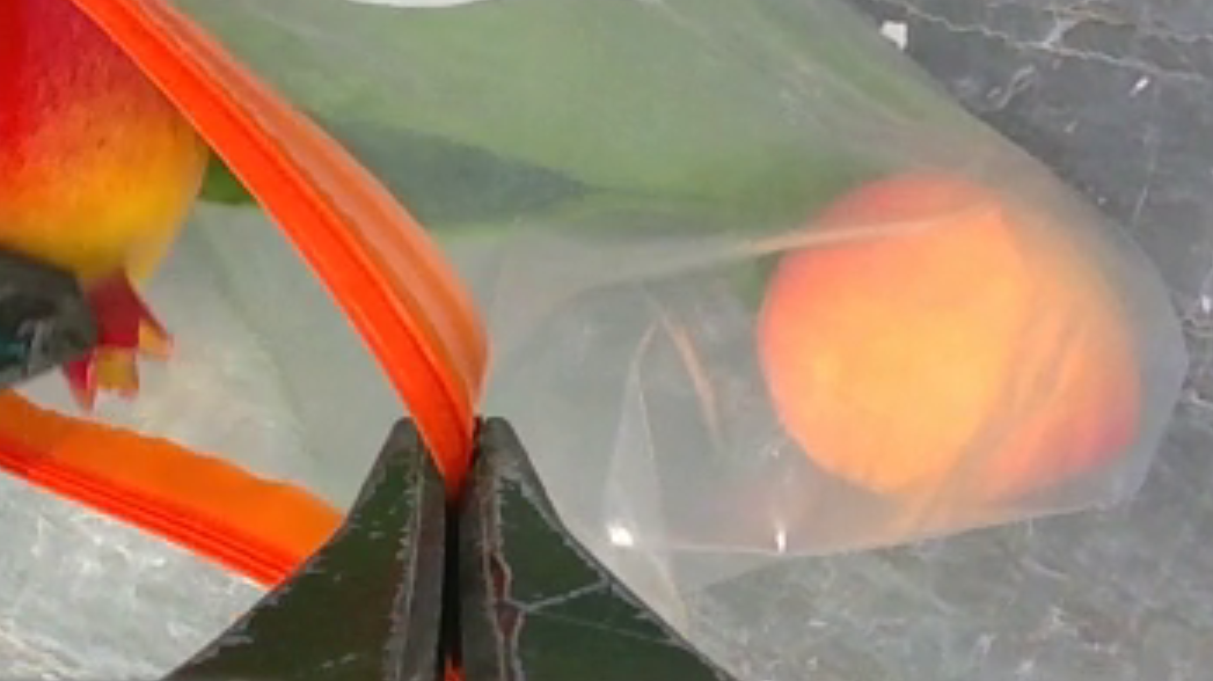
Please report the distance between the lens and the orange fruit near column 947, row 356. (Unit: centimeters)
About 34.1 cm

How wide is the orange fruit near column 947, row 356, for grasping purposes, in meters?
About 0.092 m

